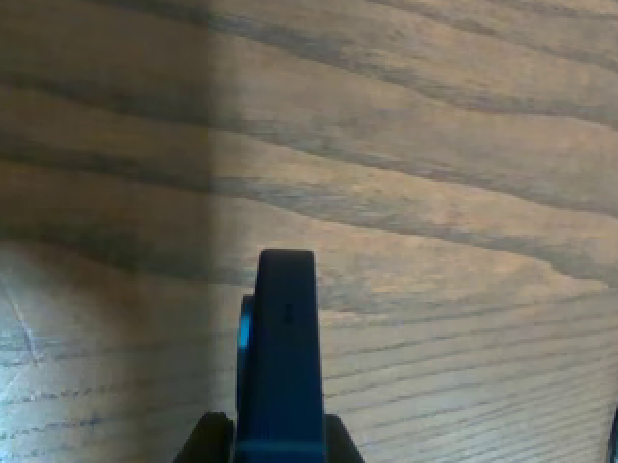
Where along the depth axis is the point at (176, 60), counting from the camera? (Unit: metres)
0.114 metres
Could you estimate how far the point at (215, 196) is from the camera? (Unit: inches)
5.0 inches
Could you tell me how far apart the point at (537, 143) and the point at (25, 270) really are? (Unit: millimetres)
129 millimetres
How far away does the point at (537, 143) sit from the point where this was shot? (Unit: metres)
0.175 metres
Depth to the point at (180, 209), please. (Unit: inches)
4.9 inches
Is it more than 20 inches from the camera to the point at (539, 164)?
no
